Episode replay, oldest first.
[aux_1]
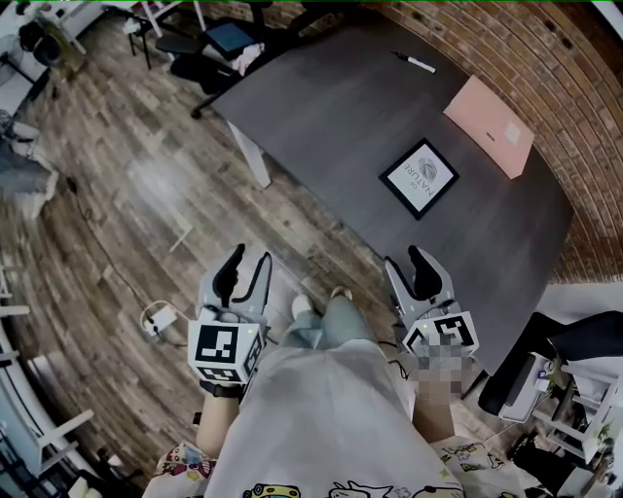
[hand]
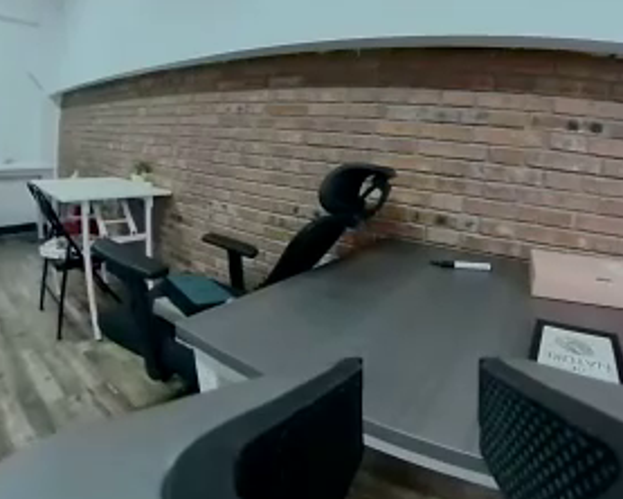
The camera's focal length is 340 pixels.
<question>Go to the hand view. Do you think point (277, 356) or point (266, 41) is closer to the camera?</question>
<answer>point (277, 356)</answer>
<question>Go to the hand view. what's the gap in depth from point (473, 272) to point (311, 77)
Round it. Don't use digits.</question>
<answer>forty-three centimetres</answer>
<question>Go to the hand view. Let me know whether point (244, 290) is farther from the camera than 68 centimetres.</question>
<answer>yes</answer>
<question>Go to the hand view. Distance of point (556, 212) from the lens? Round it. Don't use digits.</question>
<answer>eighty-one centimetres</answer>
